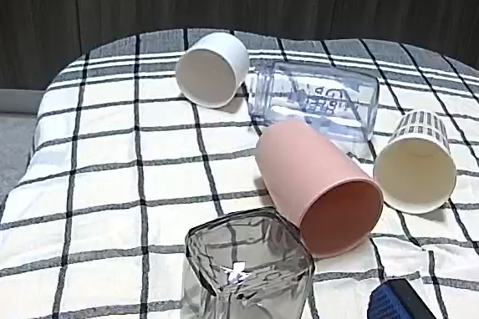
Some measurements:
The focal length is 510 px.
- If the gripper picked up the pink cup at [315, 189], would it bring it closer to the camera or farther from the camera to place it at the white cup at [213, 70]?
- Farther.
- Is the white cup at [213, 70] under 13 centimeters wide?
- Yes.
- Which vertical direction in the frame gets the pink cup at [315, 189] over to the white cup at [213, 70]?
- Up.
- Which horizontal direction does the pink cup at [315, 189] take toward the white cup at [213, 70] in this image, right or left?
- Left.
